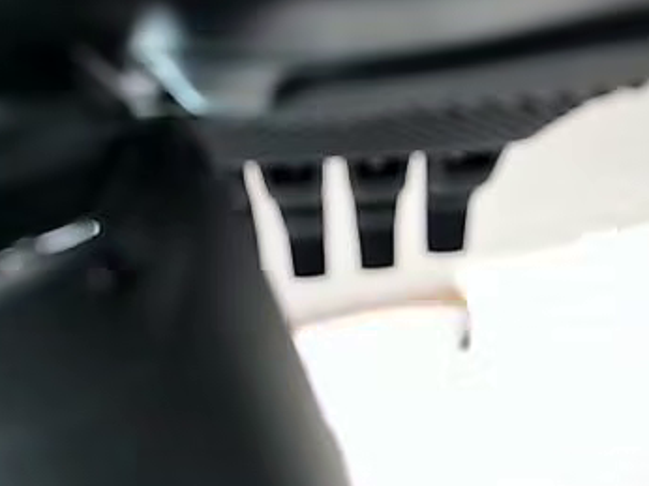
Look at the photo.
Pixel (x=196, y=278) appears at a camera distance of 0.067 meters.
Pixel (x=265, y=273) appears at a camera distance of 0.078 meters.
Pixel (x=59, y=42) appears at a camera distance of 0.056 meters.
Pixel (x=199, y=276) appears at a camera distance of 0.067 meters.
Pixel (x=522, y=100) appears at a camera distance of 0.063 meters.
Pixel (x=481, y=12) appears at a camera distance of 0.051 meters.
